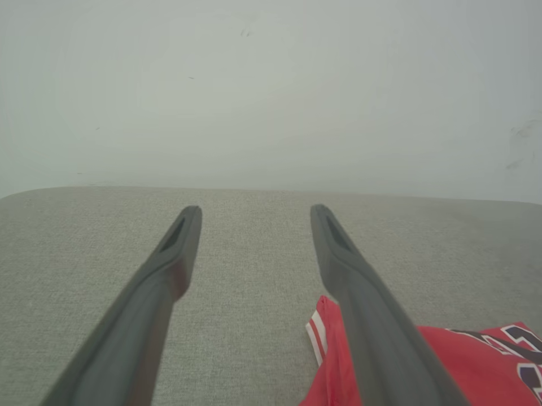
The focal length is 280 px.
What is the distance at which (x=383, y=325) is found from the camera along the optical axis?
6.3 cm

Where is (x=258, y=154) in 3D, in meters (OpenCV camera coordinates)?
(-0.028, -0.117, 0.655)

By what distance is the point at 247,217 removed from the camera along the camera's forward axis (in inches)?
15.45

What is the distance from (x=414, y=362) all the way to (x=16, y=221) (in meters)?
0.467

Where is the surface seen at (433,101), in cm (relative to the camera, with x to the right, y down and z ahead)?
(37.9, -23.6, 63.6)

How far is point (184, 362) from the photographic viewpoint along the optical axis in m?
0.211

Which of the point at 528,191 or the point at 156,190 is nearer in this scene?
the point at 156,190

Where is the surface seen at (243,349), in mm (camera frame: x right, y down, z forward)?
(-22, 117, 224)

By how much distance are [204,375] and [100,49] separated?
60.7cm

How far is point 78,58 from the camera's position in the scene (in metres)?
0.527

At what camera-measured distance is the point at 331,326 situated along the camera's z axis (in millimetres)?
218

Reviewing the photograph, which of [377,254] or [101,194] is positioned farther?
[101,194]

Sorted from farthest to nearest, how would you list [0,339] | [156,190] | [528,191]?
[528,191] → [156,190] → [0,339]

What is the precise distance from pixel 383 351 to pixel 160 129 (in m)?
0.645

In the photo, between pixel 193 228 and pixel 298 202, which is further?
pixel 298 202

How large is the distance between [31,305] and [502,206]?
0.698 metres

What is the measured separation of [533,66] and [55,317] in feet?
3.218

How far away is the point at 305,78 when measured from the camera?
0.582m

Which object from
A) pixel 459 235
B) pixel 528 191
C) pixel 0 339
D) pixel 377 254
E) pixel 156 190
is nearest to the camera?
pixel 0 339

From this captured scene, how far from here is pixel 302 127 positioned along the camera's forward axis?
63.3cm

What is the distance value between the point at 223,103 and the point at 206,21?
156 mm

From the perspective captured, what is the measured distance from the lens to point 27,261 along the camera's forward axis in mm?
285

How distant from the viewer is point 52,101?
22.23 inches
